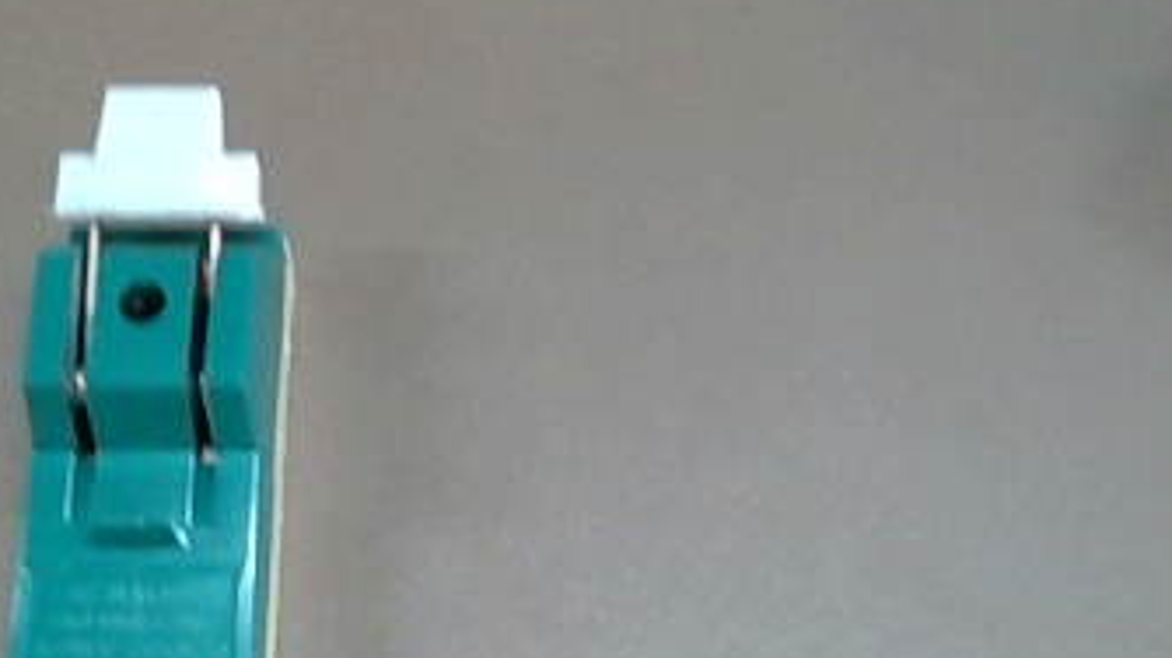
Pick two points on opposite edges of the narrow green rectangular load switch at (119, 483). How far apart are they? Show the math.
True span ≈ 4.4 cm
Edge pixels: (33, 478), (278, 494)
Span in the image = √((278 - 33)² + (494 - 478)²) = 246 px
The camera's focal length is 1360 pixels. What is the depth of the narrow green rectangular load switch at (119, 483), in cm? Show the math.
Depth = focal length × true span / span in the image = 1360 × 4.4 / 246 = 24.3 cm
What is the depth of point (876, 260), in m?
0.299
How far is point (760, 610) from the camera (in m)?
0.266
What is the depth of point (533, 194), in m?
0.306
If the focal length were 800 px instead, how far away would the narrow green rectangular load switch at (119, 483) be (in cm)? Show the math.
Depth = focal length × true span / span in the image = 800 × 4.4 / 246 = 14.3 cm
